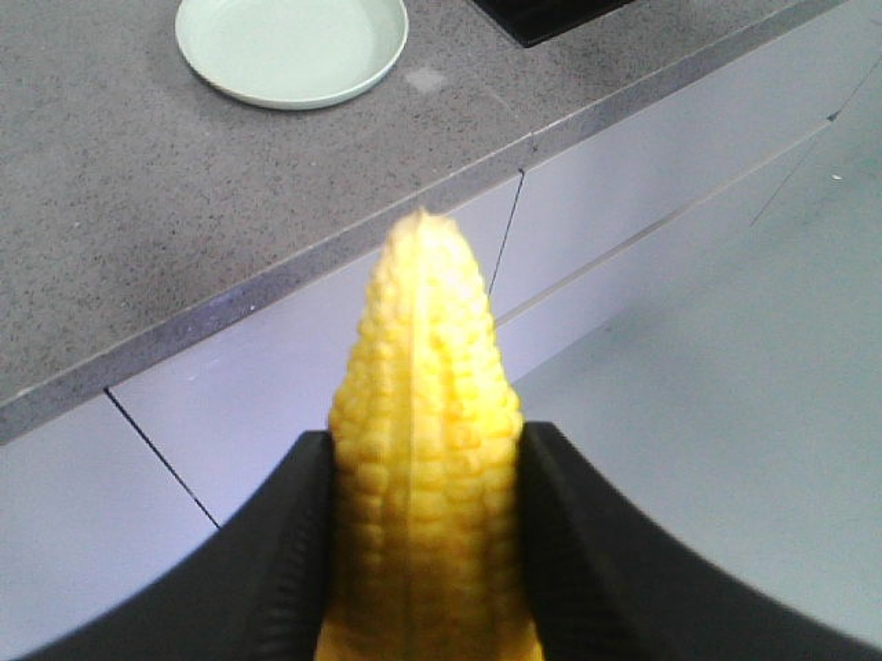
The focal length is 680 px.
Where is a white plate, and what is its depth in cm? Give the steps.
Pixel: (277, 54)
Opposite edges: (183, 54), (398, 54)
Size in the image = 398 - 183 = 215 px
Actual size ≈ 17.7 cm
Distance from the camera = focal length × actual size / size in the image = 680 × 17.7 / 215 = 56.0 cm
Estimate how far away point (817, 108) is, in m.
1.071
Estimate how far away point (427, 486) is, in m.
0.102
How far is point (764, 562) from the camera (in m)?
1.265
